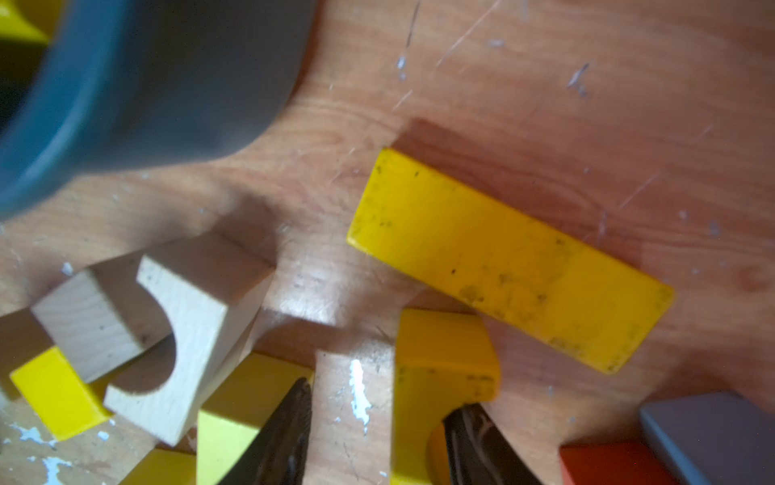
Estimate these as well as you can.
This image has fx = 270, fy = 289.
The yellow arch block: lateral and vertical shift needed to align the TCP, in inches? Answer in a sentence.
Aiming the tool tip at the yellow arch block without moving forward requires 0.6 inches right and 1.0 inches up.
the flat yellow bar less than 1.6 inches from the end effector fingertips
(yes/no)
No.
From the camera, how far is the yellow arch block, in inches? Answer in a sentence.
The distance between the lens and the yellow arch block is 3.0 inches.
